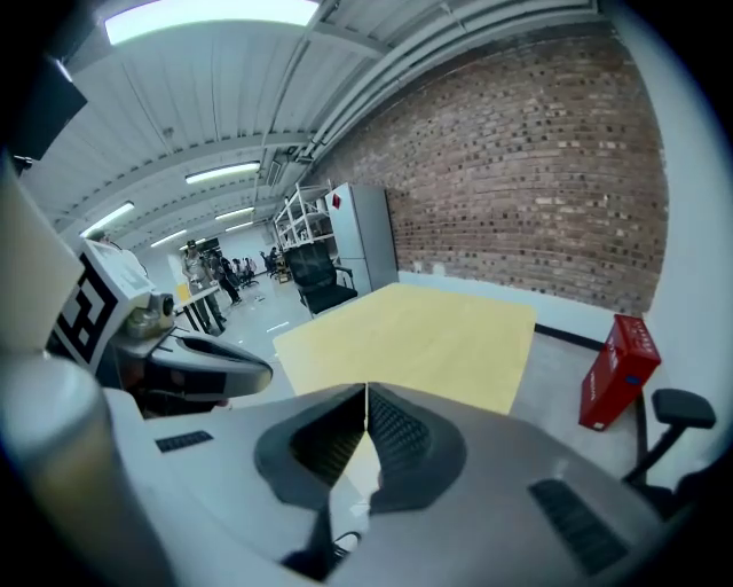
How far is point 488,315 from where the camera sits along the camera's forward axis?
1.356ft

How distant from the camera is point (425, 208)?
5.375ft

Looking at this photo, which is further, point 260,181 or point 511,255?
point 260,181

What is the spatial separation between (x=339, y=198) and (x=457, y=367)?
1.922 meters

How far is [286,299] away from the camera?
3.174m

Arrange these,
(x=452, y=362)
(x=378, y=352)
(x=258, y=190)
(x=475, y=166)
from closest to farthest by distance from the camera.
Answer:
(x=452, y=362), (x=378, y=352), (x=475, y=166), (x=258, y=190)

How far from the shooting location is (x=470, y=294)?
1633mm

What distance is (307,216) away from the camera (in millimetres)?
2556

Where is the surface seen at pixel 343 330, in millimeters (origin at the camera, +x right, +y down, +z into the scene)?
(-78, 99, 496)

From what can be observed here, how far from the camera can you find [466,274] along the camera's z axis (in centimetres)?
158.7

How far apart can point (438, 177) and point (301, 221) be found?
2.478m

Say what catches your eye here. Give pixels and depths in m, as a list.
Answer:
- table [411,338]: 0.402 m

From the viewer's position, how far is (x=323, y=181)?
2.850 metres

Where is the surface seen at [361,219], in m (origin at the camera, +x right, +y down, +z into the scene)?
(-0.087, -0.822, 1.743)

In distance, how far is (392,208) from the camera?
1965mm

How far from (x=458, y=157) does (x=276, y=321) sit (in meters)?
2.917

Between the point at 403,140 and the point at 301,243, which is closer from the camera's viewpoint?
the point at 403,140

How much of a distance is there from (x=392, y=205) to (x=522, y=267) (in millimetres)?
1544
